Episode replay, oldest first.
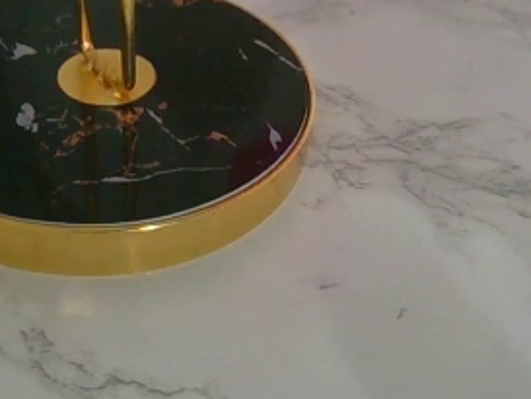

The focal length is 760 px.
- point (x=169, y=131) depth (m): 0.264
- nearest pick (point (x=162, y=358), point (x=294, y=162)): point (x=162, y=358)
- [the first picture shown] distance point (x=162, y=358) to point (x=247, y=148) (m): 0.076
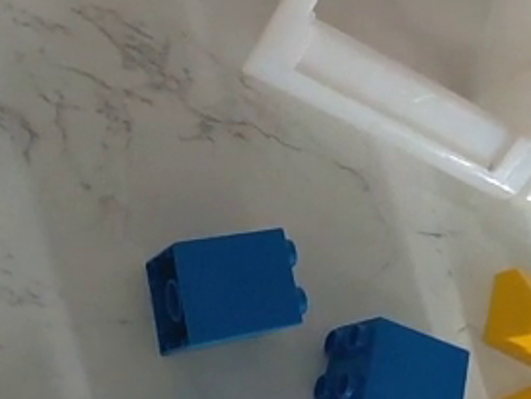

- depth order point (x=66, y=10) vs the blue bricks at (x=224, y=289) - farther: point (x=66, y=10)
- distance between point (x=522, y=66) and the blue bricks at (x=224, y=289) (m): 0.175
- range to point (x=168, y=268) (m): 0.254
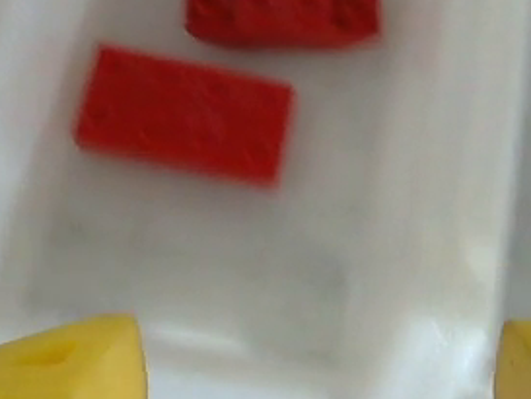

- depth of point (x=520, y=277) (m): 0.252
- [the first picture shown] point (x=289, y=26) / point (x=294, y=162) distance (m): 0.115
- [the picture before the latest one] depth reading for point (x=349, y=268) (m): 0.296
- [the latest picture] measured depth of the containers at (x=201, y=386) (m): 0.198
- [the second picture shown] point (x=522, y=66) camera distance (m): 0.327
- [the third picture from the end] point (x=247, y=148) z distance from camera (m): 0.261
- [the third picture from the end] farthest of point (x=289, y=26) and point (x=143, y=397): point (x=289, y=26)
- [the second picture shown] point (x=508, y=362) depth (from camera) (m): 0.315
